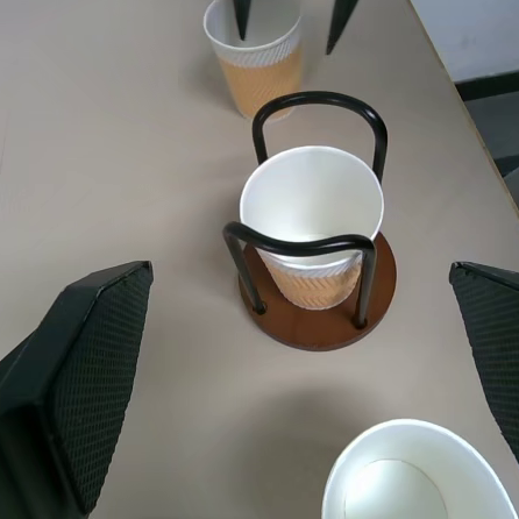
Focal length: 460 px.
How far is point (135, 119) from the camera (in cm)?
40.0
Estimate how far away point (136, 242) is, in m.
0.346
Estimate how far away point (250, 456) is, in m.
0.272
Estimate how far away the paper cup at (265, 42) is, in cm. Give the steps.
Actual size ~ 5.8 cm
Edges: (220, 62), (299, 29)
Size in pixels = sqrt((299 - 220)**2 + (62 - 29)**2) = 86 px
Distance from the camera = focal length * actual size / size in pixels = 460 * 5.8 / 86 = 31.0 cm
